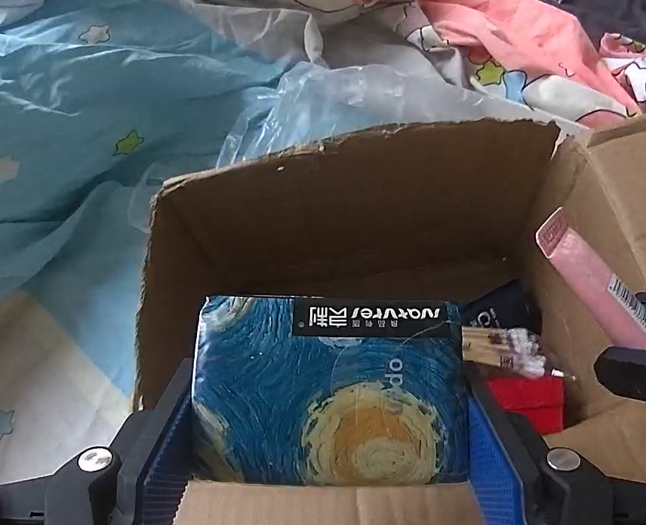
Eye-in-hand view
<question>Tell me the distance from the viewpoint to pixel (372, 296). Answer in cm.</question>
<answer>Approximately 36.9 cm.</answer>
<question>Tell me the distance from the viewpoint to pixel (548, 331). Answer in cm.</question>
<answer>Approximately 31.4 cm.</answer>
<question>Tell me the distance from the viewpoint to pixel (99, 369). Answer in cm.</question>
<answer>Approximately 36.5 cm.</answer>
<question>Tell me the distance from the viewpoint to pixel (115, 82). Answer in cm.</question>
<answer>Approximately 37.8 cm.</answer>
<question>Tell me the distance from the viewpoint to pixel (330, 167). Answer in cm.</question>
<answer>Approximately 26.0 cm.</answer>
